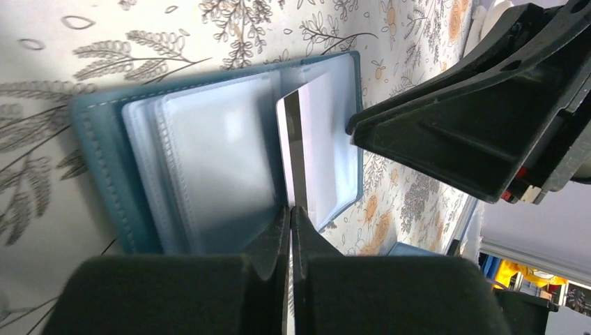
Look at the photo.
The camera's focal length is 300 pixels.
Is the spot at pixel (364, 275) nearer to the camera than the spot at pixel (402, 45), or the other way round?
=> The spot at pixel (364, 275) is nearer the lens.
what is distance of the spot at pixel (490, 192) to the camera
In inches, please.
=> Close to 6.0 in.
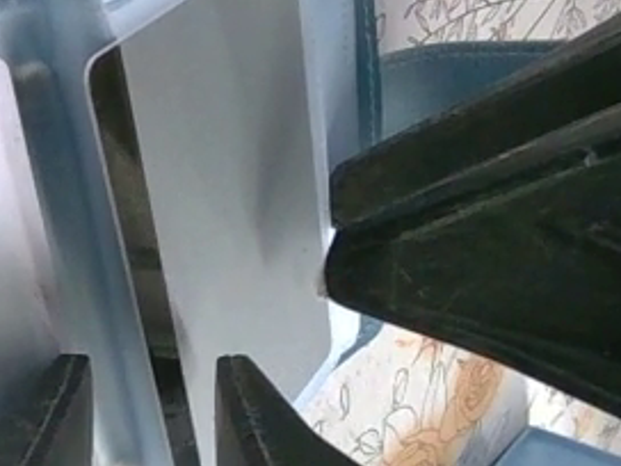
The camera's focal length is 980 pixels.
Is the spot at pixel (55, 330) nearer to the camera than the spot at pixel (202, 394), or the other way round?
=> The spot at pixel (55, 330) is nearer the lens.
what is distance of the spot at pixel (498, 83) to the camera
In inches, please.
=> Close to 7.2 in.
